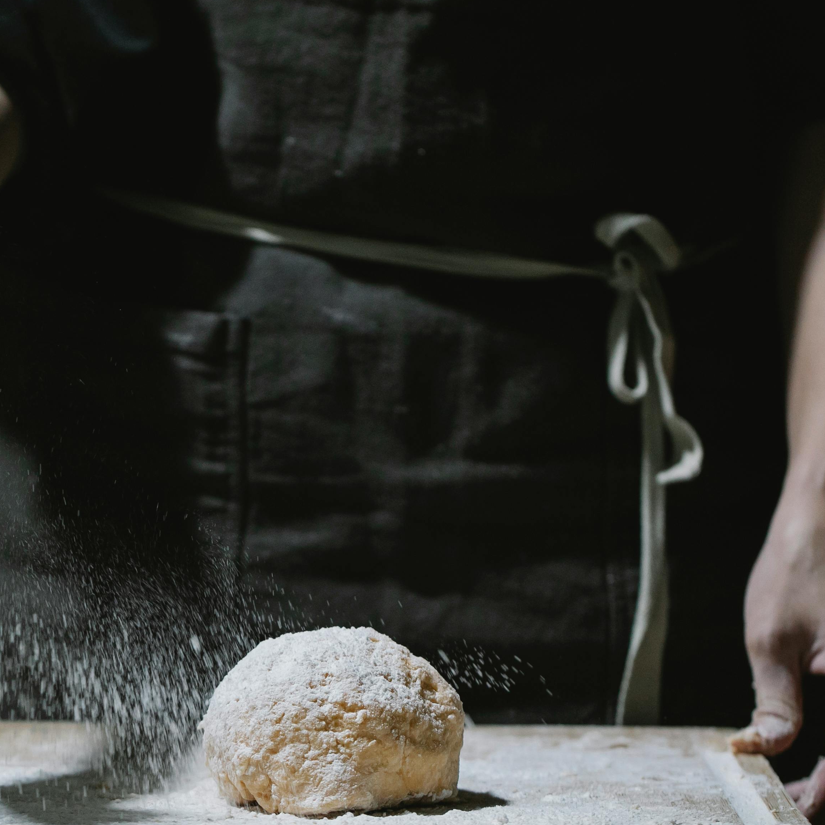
length the ball of dough at pixel [334, 724] please
Roughly is fine. 13 cm.
distance from camera to the ball of dough at pixel [334, 724]? Roughly is fine. 110 cm.
